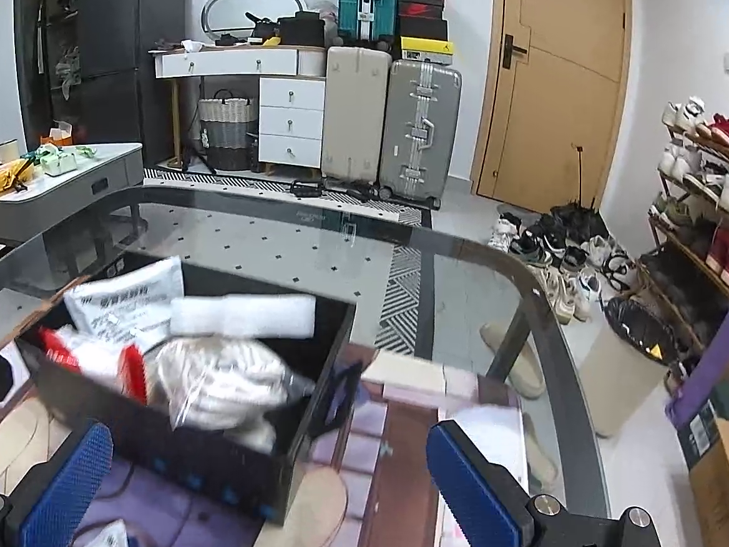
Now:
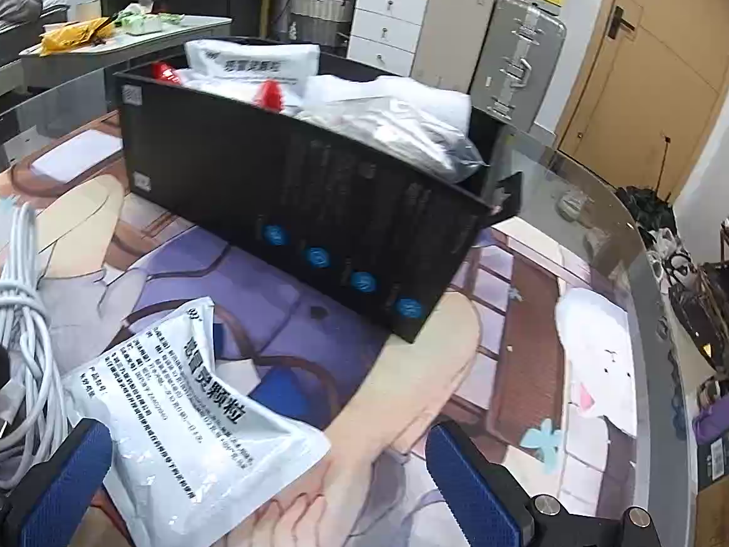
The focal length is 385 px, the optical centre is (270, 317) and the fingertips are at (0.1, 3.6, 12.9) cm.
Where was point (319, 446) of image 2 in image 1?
out of view
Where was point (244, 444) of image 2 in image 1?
out of view
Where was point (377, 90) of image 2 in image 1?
[220, 316]
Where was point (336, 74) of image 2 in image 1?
[195, 287]
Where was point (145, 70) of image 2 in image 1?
[33, 333]
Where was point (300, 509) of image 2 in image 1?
out of view
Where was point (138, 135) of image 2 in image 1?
[42, 385]
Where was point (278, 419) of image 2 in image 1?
out of view
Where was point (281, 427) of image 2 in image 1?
out of view
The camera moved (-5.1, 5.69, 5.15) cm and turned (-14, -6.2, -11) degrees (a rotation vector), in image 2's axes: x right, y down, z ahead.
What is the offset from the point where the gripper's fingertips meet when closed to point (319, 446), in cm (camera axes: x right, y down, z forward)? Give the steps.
In image 1: out of view, so can't triangulate
Estimated depth ≈ 11.7 cm
Right of the camera ≈ 1.6 cm
Down from the camera ≈ 4.1 cm
Offset = (right, down, depth) − fingertips = (1.6, 4.1, 11.7) − (0.1, 3.6, 12.9) = (1.5, 0.5, -1.2) cm
Between the fingers? yes
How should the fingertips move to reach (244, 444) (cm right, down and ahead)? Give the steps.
In image 1: out of view, so can't triangulate
Estimated depth ≈ 11.6 cm
Right of the camera ≈ -0.8 cm
Down from the camera ≈ 4.0 cm
Offset = (right, down, depth) − fingertips = (-0.8, 4.0, 11.6) − (0.1, 3.6, 12.9) = (-0.9, 0.4, -1.3) cm
Between the fingers? yes
